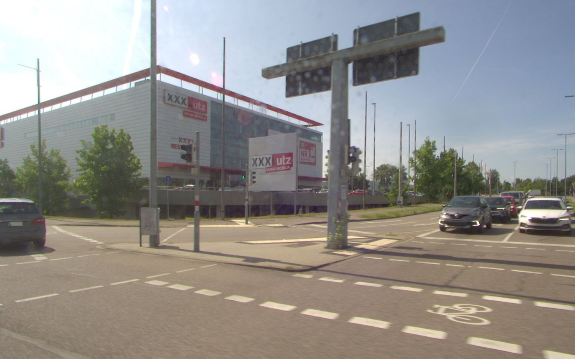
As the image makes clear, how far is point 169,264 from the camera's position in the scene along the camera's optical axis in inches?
335

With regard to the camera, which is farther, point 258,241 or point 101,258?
point 258,241

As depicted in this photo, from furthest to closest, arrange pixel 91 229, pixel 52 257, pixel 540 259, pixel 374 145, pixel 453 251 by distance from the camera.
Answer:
1. pixel 374 145
2. pixel 91 229
3. pixel 453 251
4. pixel 52 257
5. pixel 540 259

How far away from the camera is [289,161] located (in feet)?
87.5

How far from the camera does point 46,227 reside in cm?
1102

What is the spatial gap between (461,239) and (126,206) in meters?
33.0

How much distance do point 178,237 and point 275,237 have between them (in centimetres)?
401

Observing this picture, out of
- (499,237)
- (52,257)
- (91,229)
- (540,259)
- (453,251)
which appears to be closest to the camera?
(540,259)

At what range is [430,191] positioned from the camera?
55657 mm

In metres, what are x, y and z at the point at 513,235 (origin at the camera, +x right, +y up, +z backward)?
(9.31, -2.21, -13.85)

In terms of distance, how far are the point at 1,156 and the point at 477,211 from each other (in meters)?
54.6

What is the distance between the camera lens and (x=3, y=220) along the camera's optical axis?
33.7 ft

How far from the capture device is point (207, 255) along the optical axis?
31.7ft

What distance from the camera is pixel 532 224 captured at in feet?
44.6

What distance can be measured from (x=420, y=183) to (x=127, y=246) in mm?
53628

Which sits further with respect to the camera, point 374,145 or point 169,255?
point 374,145

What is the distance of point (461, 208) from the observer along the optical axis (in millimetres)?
14997

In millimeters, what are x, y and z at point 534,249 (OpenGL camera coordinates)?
(7527, -2044, -10200)

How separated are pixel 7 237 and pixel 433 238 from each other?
1401 centimetres

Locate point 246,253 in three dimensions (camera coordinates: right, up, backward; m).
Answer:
(-1.16, -2.03, -9.96)

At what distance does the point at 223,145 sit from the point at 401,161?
25222 millimetres

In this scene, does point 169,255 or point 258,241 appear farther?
point 258,241

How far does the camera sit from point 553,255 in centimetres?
912
